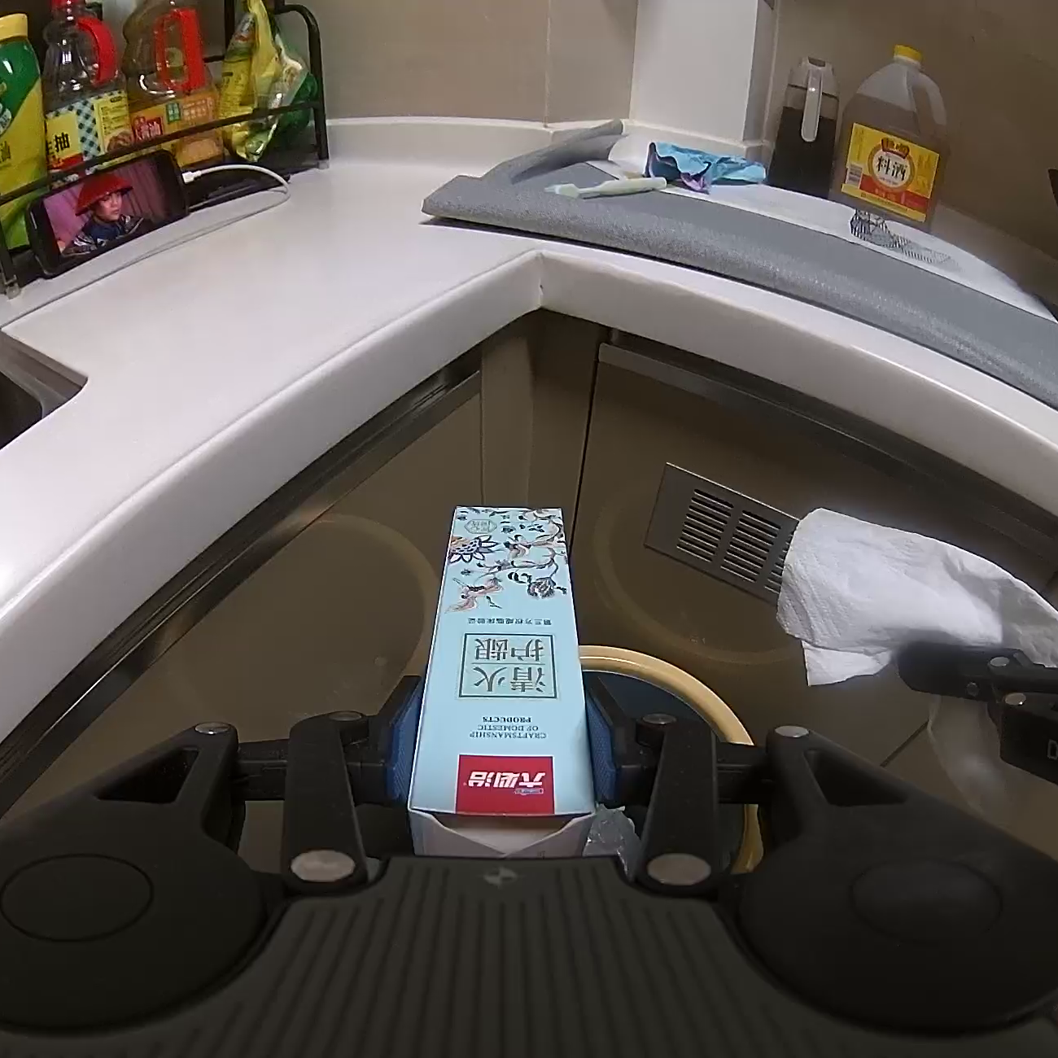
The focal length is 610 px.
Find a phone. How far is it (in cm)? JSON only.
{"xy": [76, 222], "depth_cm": 38.2}
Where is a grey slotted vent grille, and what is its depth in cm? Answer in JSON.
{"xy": [710, 526], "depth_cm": 43.3}
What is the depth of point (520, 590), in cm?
17.4
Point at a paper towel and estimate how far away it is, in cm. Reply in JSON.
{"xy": [863, 589], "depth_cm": 19.7}
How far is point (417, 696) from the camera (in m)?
0.136
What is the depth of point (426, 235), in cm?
37.2
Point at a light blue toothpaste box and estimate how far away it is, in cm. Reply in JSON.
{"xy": [502, 754], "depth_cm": 12.4}
